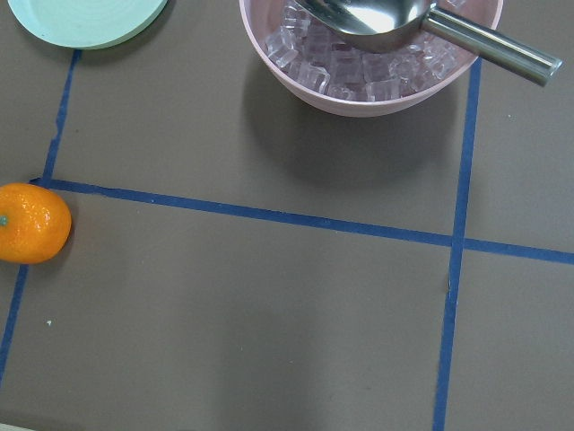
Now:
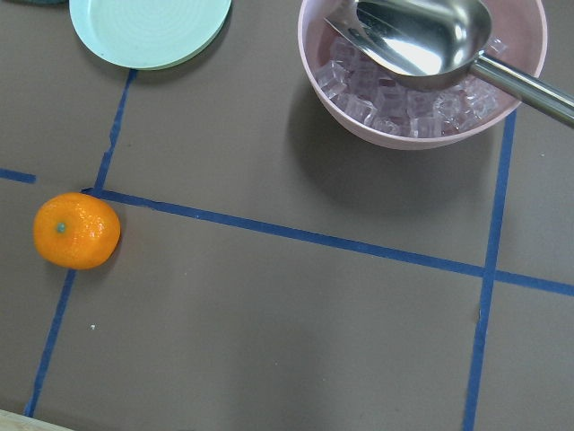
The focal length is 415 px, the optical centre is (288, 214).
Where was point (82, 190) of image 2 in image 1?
[29, 181]
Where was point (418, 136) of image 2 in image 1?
[375, 100]
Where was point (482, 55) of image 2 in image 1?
[435, 8]
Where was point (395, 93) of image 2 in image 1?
[350, 57]
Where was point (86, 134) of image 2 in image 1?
[31, 121]
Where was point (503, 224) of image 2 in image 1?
[470, 190]
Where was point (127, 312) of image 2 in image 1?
[84, 305]
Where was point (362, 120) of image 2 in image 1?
[316, 88]
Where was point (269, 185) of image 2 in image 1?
[226, 164]
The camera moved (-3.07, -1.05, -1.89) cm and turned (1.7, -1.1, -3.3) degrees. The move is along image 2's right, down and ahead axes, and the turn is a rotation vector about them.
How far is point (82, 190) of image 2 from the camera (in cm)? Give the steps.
Match in image 1: (29, 181)
Lens distortion: small
With the camera's turn undone = (29, 181) rotated by (-1.7, 1.1, 3.3) degrees = (42, 179)
Parallax in x = 42 - 82 = -40 px
Pixels from centre = 42 - 288 = -246 px
Depth = (focal length * move right - pixels from centre * move ahead) / parallax = (415 * (-3.07) - (-246) * (-1.89)) / (-40) = (-1274.05 - 464.94) / (-40) = -1738.99 / (-40) = 43.5 cm
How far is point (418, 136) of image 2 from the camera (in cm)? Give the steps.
Match in image 1: (375, 100)
Lens distortion: small
With the camera's turn undone = (375, 100) rotated by (-1.7, 1.1, 3.3) degrees = (389, 118)
Parallax in x = 389 - 418 = -29 px
Pixels from centre = 389 - 288 = 101 px
Depth = (focal length * move right - pixels from centre * move ahead) / parallax = (415 * (-3.07) - 101 * (-1.89)) / (-29) = (-1274.05 - (-190.89)) / (-29) = -1083.16 / (-29) = 37.4 cm
